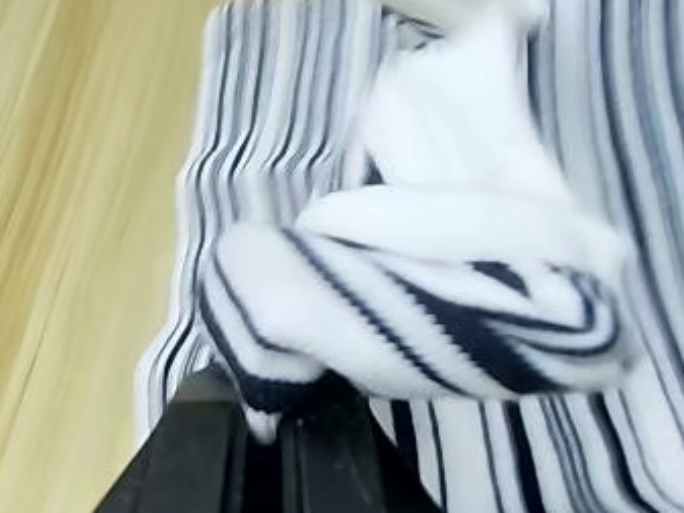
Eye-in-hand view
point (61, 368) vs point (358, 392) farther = point (61, 368)
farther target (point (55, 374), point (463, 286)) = point (55, 374)
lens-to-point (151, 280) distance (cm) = 24.4
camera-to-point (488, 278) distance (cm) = 6.8
